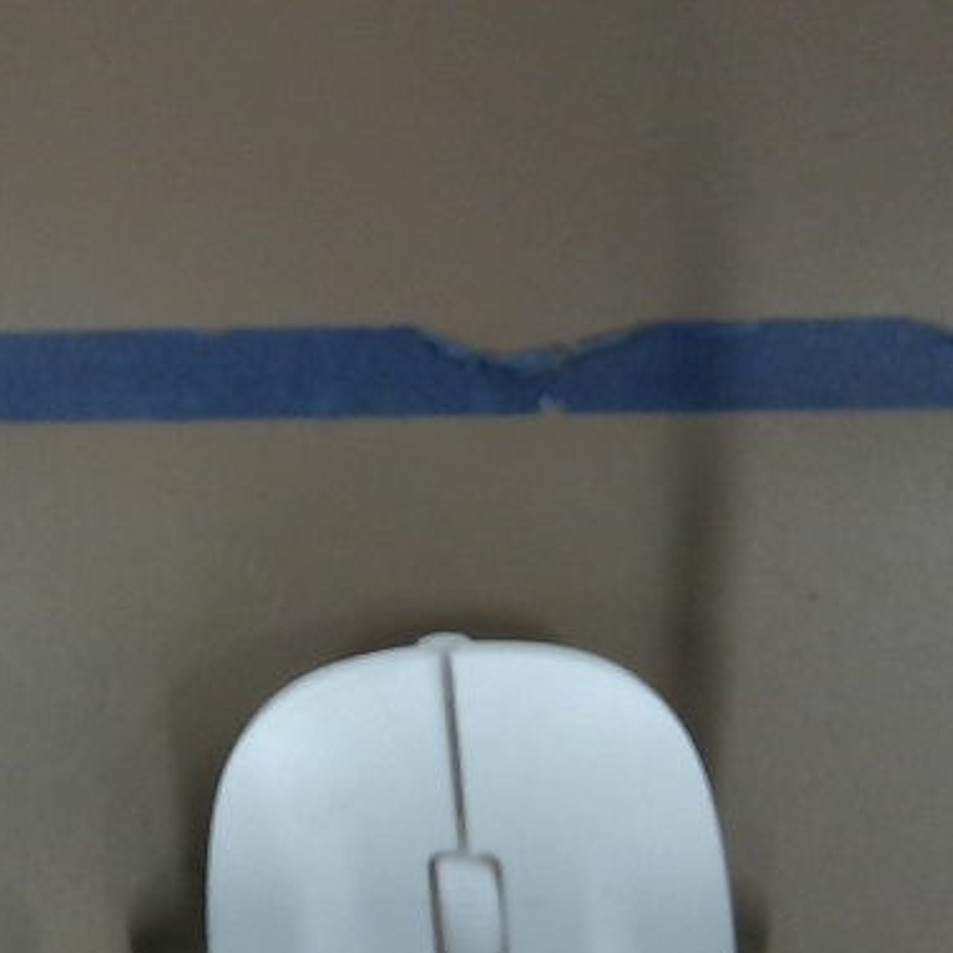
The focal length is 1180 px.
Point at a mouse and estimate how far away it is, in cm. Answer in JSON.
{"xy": [473, 934], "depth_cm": 12.6}
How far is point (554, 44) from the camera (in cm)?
12.3
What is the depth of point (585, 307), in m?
0.130
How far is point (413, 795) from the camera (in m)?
0.126
